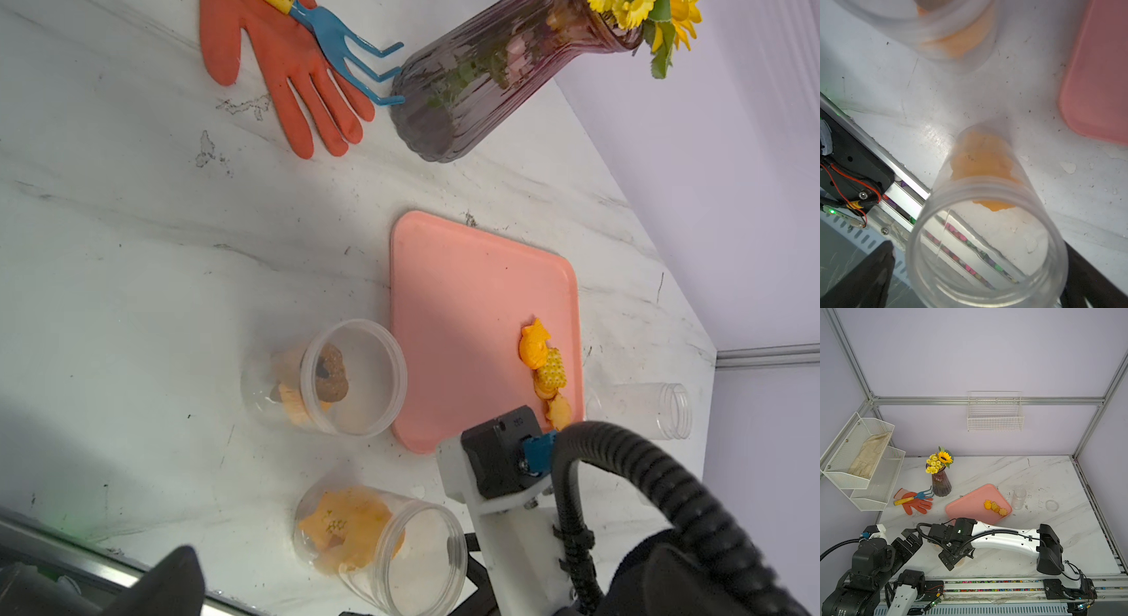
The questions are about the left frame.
Question: what's the side-to-side gap from the fingers to the cookies at pixel (348, 527)
Answer: Left by 0.057 metres

Question: I'd like the distance from the camera to the cookies at pixel (348, 527).
Answer: 0.301 metres

